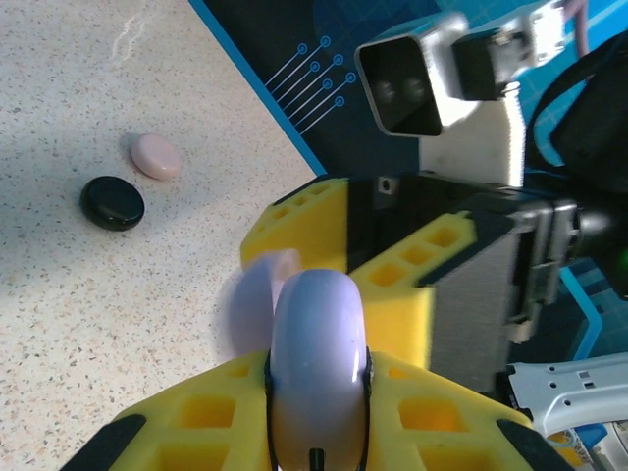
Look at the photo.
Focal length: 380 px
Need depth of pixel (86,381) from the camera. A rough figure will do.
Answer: 25 cm
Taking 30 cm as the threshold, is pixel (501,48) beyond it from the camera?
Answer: no
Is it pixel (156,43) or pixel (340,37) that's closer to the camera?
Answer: pixel (156,43)
